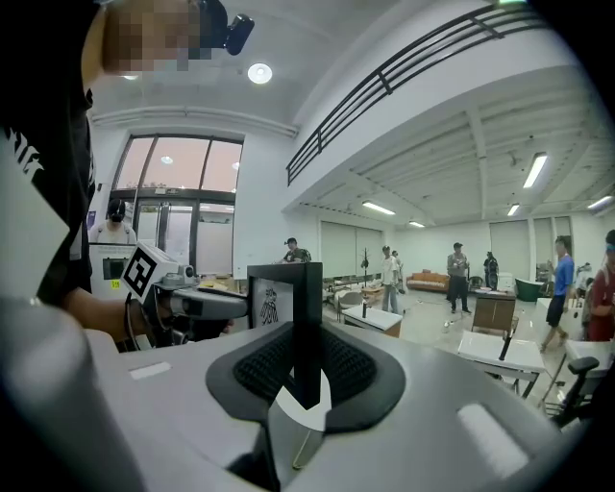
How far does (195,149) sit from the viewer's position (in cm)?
281.9

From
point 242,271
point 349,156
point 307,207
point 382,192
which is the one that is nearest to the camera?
point 349,156

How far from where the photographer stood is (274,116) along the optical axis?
3085 mm

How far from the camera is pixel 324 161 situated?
205.7 centimetres

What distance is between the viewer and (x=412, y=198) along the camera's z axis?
3.08 m

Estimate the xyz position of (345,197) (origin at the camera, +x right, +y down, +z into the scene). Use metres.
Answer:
(0.976, -1.309, 3.443)

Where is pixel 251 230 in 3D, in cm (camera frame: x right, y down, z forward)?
(-134.2, -47.8, 338.7)

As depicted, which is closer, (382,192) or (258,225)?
(382,192)

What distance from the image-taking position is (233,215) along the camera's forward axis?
3.23 m

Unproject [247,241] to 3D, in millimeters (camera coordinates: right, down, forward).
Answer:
(-1416, -194, 3338)

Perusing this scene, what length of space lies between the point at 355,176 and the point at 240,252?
2911 mm

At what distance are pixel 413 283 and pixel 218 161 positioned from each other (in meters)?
7.89

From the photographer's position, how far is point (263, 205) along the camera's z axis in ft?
11.60

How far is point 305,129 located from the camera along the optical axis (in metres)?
3.22

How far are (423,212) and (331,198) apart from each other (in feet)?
10.66

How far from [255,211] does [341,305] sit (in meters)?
2.94

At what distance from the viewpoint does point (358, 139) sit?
1421 millimetres

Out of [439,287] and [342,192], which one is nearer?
[342,192]

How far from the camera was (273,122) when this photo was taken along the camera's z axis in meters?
3.11

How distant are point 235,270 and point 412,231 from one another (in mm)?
6424

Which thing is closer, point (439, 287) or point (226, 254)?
point (226, 254)

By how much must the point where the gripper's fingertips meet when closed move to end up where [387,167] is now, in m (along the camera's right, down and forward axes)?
(1.359, -1.420, 1.933)

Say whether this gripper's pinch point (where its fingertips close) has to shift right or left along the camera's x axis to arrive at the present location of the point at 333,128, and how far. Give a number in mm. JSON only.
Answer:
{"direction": "right", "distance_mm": 463}

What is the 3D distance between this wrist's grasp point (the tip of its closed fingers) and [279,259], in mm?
3667

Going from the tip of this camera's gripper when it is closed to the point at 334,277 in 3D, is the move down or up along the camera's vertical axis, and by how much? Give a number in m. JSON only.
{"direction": "down", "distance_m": 0.872}

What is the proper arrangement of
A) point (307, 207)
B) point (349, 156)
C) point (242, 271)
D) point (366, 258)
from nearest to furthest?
point (349, 156) → point (242, 271) → point (307, 207) → point (366, 258)

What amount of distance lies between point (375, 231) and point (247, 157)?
5432 mm
